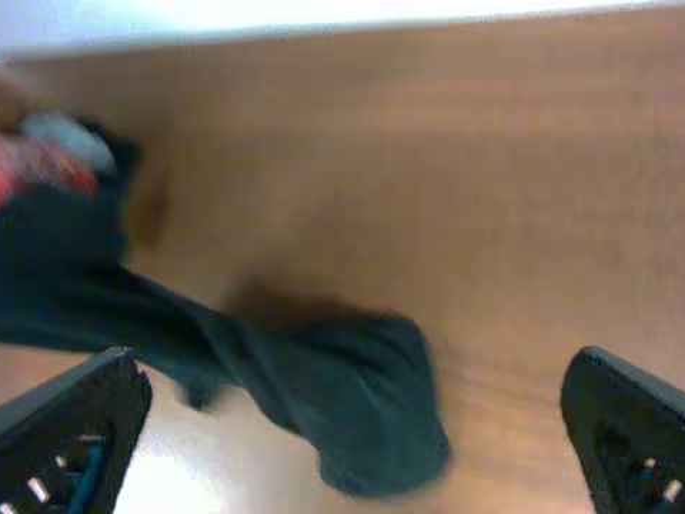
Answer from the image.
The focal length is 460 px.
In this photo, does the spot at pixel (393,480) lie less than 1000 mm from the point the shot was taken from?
yes
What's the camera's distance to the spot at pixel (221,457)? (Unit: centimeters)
Depth: 50.8 cm.
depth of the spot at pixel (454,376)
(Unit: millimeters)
Looks like 438 mm.
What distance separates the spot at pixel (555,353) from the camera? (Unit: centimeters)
Maybe 41.0 cm.
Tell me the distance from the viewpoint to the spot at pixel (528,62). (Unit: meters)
The camera is 0.485 m from the spot at pixel (528,62).
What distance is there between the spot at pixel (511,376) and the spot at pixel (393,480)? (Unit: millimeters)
I get 144 mm.
